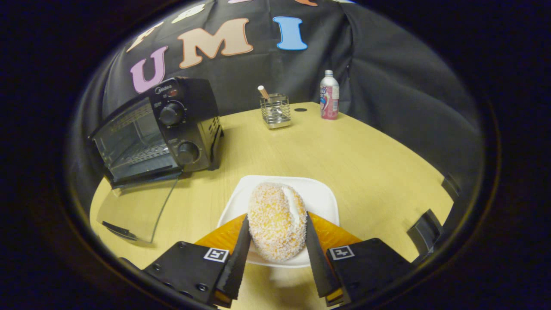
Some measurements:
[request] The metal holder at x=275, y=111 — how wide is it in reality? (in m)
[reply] 0.082 metres
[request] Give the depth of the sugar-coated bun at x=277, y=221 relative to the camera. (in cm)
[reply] 10.4 centimetres
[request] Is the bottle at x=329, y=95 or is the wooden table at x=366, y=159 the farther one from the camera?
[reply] the bottle
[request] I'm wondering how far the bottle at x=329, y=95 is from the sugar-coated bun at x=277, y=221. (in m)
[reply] 0.421 metres
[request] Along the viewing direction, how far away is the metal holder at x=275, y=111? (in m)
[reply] 0.374 metres
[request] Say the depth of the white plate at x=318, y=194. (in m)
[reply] 0.185 metres
